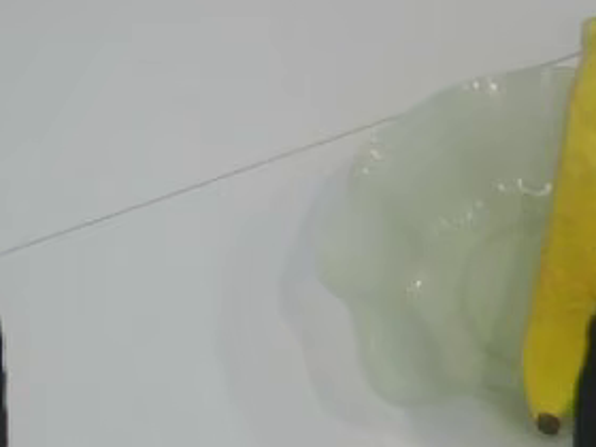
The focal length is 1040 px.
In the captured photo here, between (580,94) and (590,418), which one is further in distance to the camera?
(580,94)

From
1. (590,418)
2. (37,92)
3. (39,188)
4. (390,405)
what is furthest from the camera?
(37,92)

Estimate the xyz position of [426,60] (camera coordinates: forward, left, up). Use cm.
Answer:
(66.9, -8.3, 10.5)

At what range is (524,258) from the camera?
1.838ft

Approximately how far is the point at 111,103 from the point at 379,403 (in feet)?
0.981

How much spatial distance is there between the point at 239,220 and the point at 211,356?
9.0cm

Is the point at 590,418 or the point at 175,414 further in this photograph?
the point at 175,414

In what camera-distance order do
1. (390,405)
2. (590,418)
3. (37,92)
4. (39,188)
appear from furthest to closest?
(37,92) > (39,188) > (390,405) > (590,418)

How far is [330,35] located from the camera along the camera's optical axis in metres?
0.704

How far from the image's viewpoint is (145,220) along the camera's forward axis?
0.640 metres

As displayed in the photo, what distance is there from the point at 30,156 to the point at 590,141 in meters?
0.365

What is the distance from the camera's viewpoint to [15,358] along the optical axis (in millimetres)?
600

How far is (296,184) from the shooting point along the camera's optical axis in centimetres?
63.0

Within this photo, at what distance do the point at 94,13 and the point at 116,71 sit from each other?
0.236 feet

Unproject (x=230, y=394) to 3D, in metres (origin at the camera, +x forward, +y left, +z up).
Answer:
(0.554, 0.035, -0.088)

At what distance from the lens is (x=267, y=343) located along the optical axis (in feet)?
1.864

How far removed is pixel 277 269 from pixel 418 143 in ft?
0.351

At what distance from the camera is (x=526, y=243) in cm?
56.5

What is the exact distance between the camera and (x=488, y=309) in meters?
0.548

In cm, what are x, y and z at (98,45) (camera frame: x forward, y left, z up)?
(75.0, 14.5, 12.9)

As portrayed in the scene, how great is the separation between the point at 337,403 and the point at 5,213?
264 mm

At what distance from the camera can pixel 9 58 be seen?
76.5 centimetres
